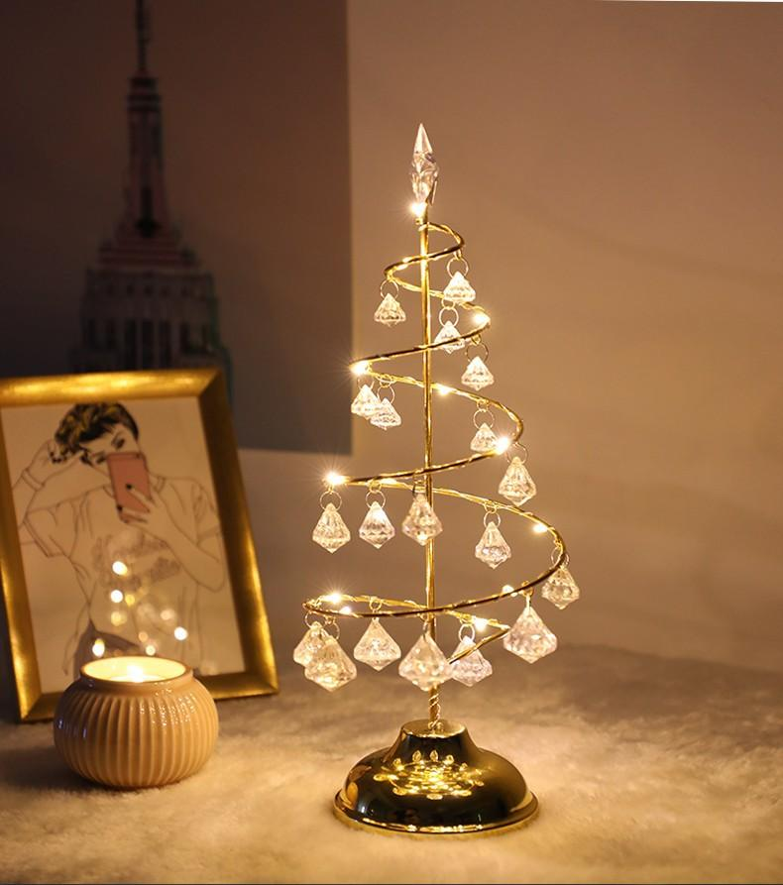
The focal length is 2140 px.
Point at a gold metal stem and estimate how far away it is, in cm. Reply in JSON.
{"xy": [426, 444], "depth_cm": 101.0}
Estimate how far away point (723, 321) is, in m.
1.203
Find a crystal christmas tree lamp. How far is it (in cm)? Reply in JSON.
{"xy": [433, 745], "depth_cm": 101.3}
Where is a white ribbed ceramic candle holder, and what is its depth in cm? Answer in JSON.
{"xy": [136, 722], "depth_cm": 102.8}
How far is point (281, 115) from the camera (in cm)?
127.9
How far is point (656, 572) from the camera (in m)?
1.257
